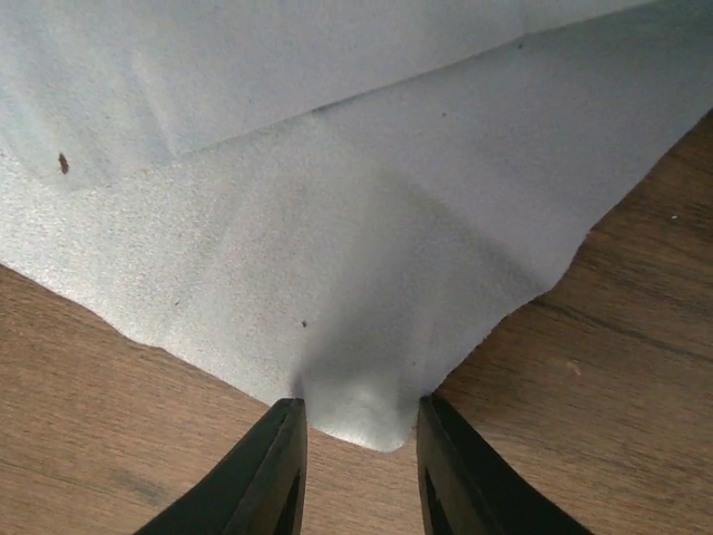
Question: I'd like to know the distance between the point at (144, 318) and the point at (594, 484). I need it in centimetres. Tell me briefly.
Answer: Roughly 10.8 centimeters in a straight line.

Question: Report the point-to-point distance between the point at (215, 219) and the point at (391, 433). I need it in centimetres. Tell me briefly.
Answer: It comes to 6.1 centimeters.

Question: Is the point at (215, 219) at less than 6 centimeters from the camera?
Answer: no

